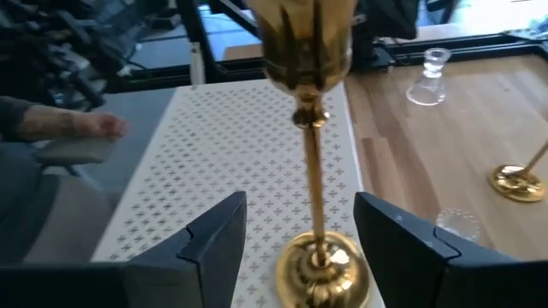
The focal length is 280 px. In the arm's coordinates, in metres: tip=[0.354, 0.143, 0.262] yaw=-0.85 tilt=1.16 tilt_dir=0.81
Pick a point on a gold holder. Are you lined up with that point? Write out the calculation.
Gold holder: pixel (316, 171)
Where the gripper would land, going straight down: (323, 293)
Offset right in the picture ≈ 0.005 m, ignoring height (the point only appears left of the landing spot because of the viewpoint)
Offset up in the picture ≈ 0.010 m
Picture right, in the arm's axes = (cos(yaw), sin(yaw)) = (cos(-0.85), sin(-0.85)) = (0.660, -0.751)
Picture up, in the arm's axes = (-sin(yaw), cos(yaw)) = (0.751, 0.660)
Move = offset right × picture right + offset up × picture up = 0.005 × (0.660, -0.751) + 0.010 × (0.751, 0.660) = (0.011, 0.003) m
New position = tip + move = (0.354, 0.143) + (0.011, 0.003) = (0.365, 0.146) m
Distance to move = √(0.011² + 0.003²) = 0.011 m
Lined up (within 0.02 m)? 0.011 < 0.02, so yes
